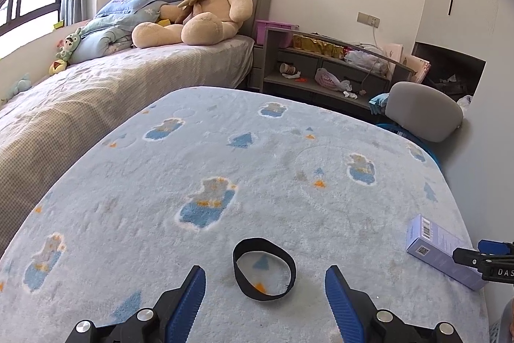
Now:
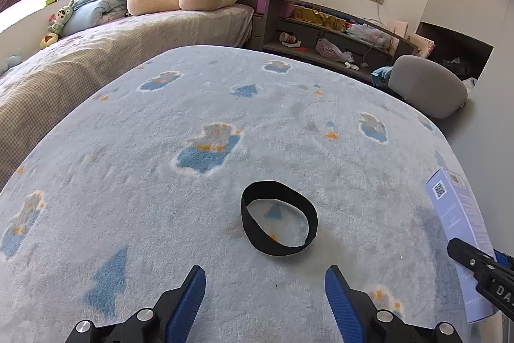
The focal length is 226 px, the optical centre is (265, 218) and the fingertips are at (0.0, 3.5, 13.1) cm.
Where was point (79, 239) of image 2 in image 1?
[99, 282]
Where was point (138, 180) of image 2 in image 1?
[147, 233]
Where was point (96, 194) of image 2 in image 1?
[111, 243]
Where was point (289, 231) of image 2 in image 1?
[273, 279]
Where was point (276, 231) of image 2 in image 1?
[262, 280]
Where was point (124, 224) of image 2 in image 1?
[137, 272]
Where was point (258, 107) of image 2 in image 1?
[252, 158]
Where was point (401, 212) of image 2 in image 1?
[381, 253]
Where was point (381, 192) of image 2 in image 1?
[363, 237]
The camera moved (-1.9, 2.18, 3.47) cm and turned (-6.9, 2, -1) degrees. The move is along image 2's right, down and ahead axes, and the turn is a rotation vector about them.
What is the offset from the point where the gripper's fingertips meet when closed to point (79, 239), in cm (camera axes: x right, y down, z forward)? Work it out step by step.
Match in image 1: (99, 282)
Lens distortion: too large to triangulate
Depth: about 13.8 cm
Right of the camera: about -15.1 cm
Down from the camera: about 1.7 cm
From the fingertips = (right, down, depth) - fingertips = (-15.1, 1.7, 13.8) - (0.0, 3.5, 13.1) = (-15.1, -1.8, 0.7) cm
Would closing now pinch that exact spot? no
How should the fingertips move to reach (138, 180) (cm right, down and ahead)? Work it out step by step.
Match in image 1: (147, 233)
Lens distortion: too large to triangulate
Depth: about 17.9 cm
Right of the camera: about -11.4 cm
Down from the camera: about -3.5 cm
From the fingertips = (right, down, depth) - fingertips = (-11.4, -3.5, 17.9) - (0.0, 3.5, 13.1) = (-11.4, -7.0, 4.8) cm
Would closing now pinch that exact spot? no
